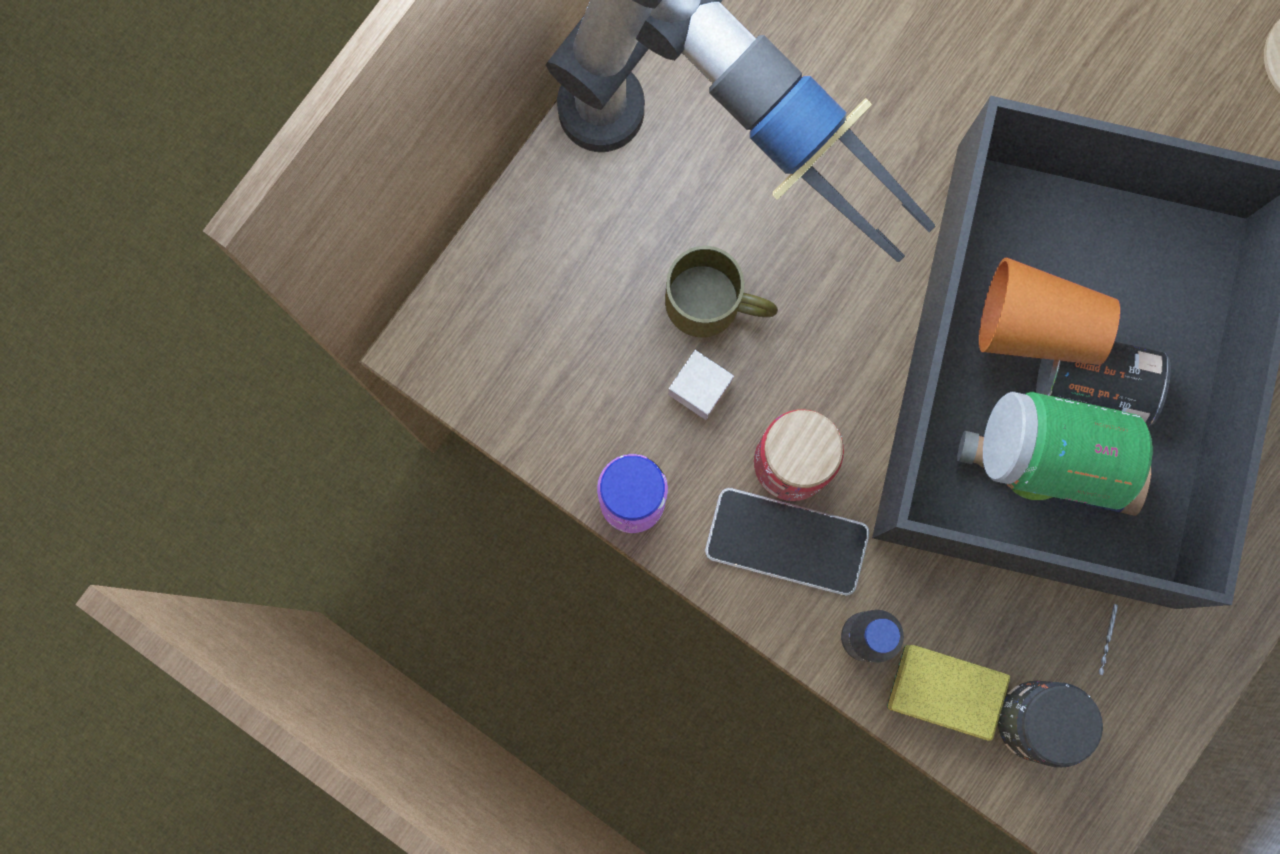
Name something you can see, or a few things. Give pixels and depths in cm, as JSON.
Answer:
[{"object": "bottle", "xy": [872, 636], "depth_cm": 167.6}, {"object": "mug", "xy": [709, 292], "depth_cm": 183.5}]

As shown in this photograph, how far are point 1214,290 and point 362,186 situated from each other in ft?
2.802

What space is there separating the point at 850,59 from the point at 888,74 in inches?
1.60

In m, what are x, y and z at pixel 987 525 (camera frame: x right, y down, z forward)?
(0.336, 0.095, 1.810)

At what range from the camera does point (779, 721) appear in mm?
2650

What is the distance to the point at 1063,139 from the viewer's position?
1.738m

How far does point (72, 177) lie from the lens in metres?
2.739

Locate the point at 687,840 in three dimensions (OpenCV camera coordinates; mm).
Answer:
(67, 581, 2630)

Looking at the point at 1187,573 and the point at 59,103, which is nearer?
the point at 1187,573

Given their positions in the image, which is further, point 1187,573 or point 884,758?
point 884,758

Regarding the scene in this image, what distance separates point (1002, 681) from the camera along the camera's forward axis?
5.763 feet

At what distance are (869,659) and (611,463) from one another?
29.8 centimetres

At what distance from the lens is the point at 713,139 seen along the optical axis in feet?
6.094

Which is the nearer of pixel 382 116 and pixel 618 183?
pixel 382 116

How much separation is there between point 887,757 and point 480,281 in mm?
1129

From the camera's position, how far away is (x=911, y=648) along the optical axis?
1760mm

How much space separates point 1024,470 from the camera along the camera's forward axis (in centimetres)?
161.3

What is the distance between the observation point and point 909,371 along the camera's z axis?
182.2 centimetres
